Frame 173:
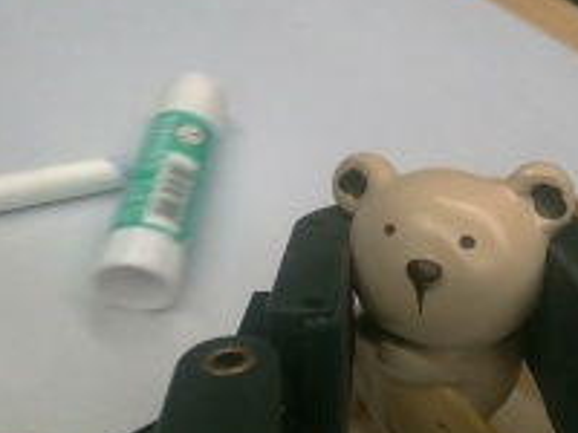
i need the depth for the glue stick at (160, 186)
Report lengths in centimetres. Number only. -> 21.2
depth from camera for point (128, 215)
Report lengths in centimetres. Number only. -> 20.4
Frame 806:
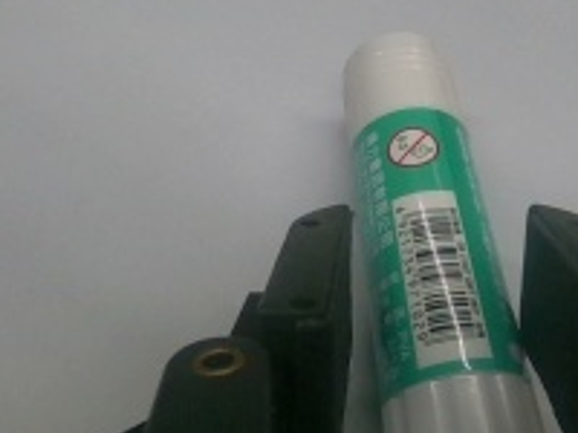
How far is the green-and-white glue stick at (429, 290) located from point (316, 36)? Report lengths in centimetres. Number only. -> 12.0
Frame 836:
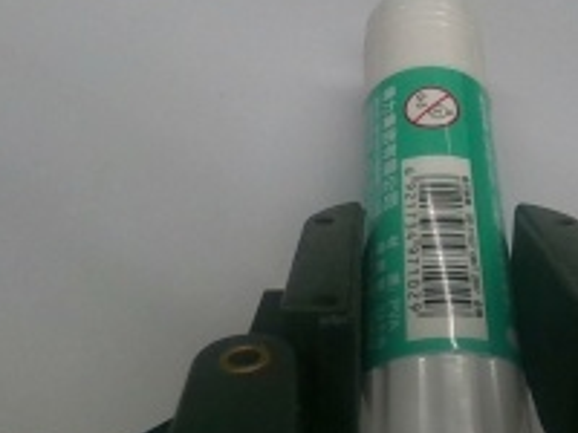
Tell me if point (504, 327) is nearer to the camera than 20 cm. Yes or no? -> yes
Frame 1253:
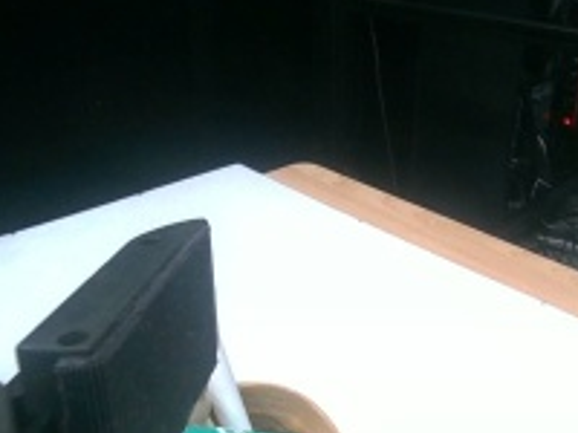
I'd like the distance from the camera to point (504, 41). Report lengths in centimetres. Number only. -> 147.9
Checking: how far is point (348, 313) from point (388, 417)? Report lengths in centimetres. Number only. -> 11.2
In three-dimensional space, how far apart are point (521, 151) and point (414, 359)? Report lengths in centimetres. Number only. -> 163.2
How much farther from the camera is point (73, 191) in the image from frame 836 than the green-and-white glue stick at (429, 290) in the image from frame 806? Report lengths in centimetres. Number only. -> 5.6
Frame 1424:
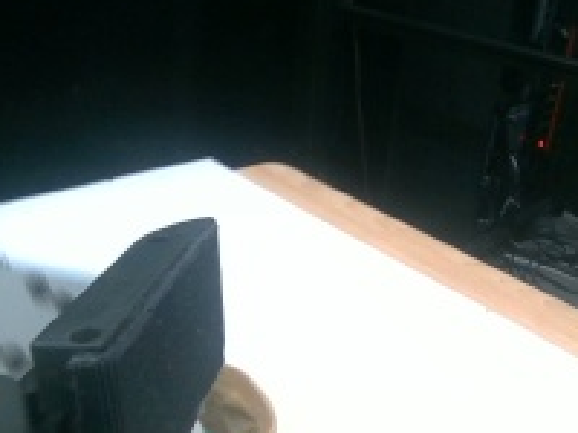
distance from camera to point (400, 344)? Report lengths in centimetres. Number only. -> 45.7
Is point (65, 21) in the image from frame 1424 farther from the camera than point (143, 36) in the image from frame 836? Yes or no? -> yes
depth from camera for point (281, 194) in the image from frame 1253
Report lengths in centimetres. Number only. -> 66.5
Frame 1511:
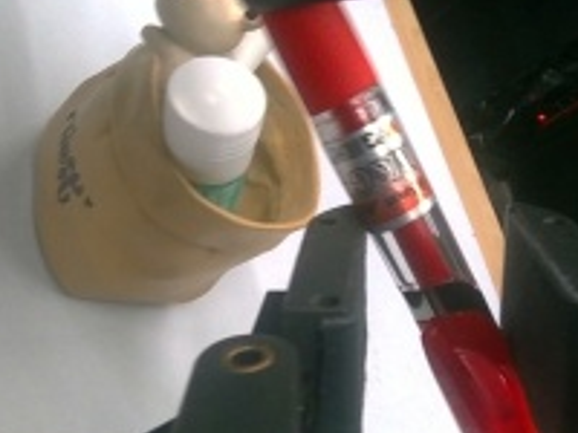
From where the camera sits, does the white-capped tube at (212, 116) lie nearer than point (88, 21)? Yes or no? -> yes
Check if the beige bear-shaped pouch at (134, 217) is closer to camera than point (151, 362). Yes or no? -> yes
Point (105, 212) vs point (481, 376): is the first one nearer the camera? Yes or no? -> no
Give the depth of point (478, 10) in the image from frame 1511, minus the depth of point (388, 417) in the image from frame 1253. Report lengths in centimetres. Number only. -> 107.2
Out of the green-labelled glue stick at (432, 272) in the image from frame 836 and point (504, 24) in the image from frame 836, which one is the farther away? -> point (504, 24) in the image from frame 836
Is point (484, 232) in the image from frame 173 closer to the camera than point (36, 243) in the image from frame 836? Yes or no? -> yes
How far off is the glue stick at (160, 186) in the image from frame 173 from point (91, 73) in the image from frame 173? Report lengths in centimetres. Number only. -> 10.0
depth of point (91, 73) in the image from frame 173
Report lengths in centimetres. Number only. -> 28.5
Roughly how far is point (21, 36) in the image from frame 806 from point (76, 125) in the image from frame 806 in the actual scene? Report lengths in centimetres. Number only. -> 4.1
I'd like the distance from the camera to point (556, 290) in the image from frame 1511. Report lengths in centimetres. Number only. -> 7.1
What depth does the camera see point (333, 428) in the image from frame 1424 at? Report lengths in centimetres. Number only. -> 38.0
